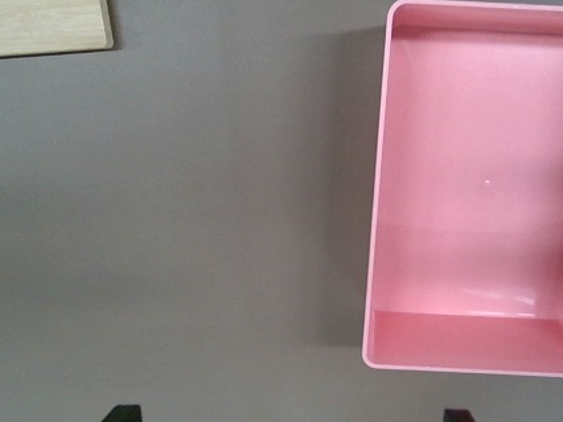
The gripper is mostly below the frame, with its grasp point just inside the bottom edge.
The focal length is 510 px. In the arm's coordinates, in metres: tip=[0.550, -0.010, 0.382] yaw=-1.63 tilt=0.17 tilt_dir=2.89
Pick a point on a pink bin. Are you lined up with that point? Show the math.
Pink bin: at (531, 117)
Spot straight below the gripper: (329, 186)
Error right in the picture ≈ 0.200 m
Error up in the picture ≈ 0.070 m
Picture right, in the arm's axes = (cos(yaw), sin(yaw)) = (cos(-1.63), sin(-1.63)) = (-0.059, -0.998)
Picture up, in the arm's axes = (-sin(yaw), cos(yaw)) = (0.998, -0.059)
Move = error right × picture right + error up × picture up = 0.200 × (-0.059, -0.998) + 0.070 × (0.998, -0.059) = (0.058, -0.204) m
Target = tip + move = (0.550, -0.010) + (0.058, -0.204) = (0.608, -0.214) m
Distance to move = √(0.058² + (-0.204)²) = 0.212 m
Lined up (within 0.02 m)? 0.212 ≥ 0.02, so no
